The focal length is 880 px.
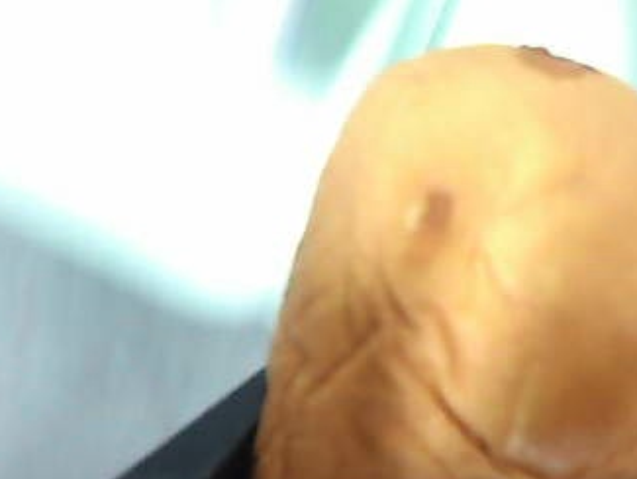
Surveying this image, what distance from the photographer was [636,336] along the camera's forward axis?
0.265ft

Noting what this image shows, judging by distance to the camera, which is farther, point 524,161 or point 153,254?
point 153,254

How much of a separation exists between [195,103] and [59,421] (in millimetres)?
168

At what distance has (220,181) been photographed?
0.738 feet

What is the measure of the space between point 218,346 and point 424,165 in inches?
9.78

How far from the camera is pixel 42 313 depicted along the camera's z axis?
0.342 meters

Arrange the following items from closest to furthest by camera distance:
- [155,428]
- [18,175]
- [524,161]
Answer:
[524,161], [18,175], [155,428]

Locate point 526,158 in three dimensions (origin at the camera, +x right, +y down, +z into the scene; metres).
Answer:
(0.019, -0.008, 0.081)

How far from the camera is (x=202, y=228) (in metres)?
0.229

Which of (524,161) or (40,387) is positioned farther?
(40,387)

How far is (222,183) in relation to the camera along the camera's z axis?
22.5 cm

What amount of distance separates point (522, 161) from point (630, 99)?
0.017m

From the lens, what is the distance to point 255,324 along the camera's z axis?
0.318m

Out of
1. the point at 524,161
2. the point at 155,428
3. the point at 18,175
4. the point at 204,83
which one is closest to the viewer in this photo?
the point at 524,161

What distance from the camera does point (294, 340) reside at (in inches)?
3.55

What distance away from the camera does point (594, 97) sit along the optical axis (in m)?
0.086

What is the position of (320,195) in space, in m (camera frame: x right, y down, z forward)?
(0.000, -0.005, 0.093)

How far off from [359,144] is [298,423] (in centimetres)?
2.8

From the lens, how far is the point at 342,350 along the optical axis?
86mm

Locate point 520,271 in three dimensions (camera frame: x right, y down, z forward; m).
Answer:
(0.018, 0.003, 0.079)

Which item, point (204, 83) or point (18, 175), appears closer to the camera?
point (204, 83)

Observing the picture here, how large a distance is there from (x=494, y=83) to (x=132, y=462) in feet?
0.923
